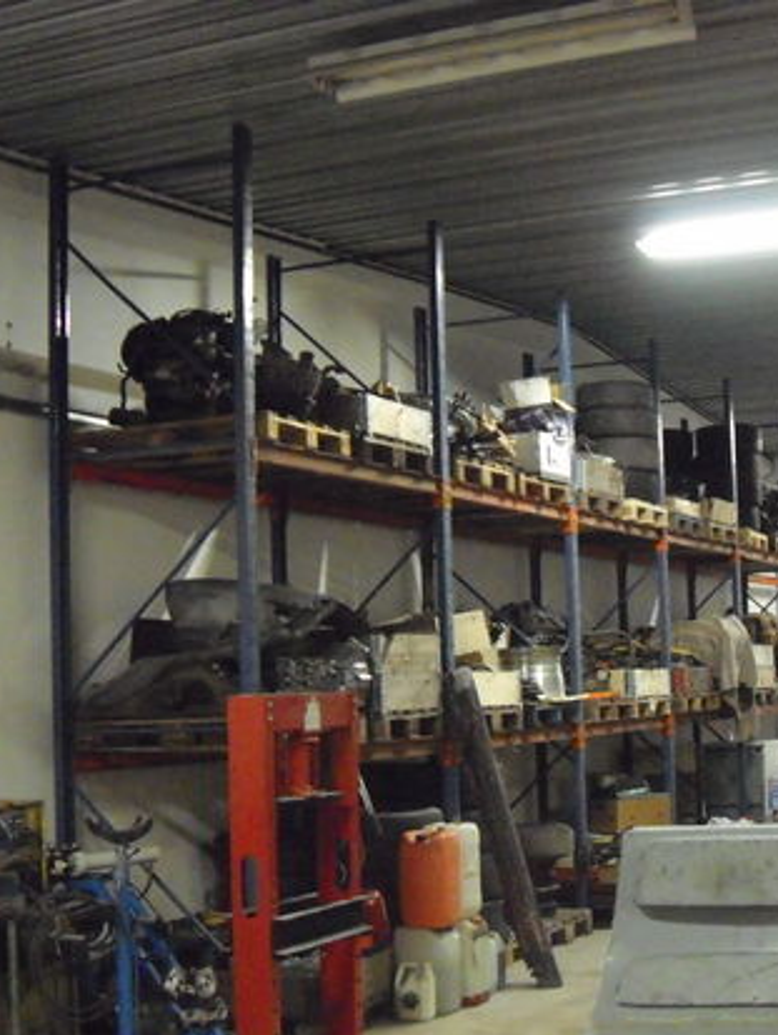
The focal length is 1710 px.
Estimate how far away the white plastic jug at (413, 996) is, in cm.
825.4
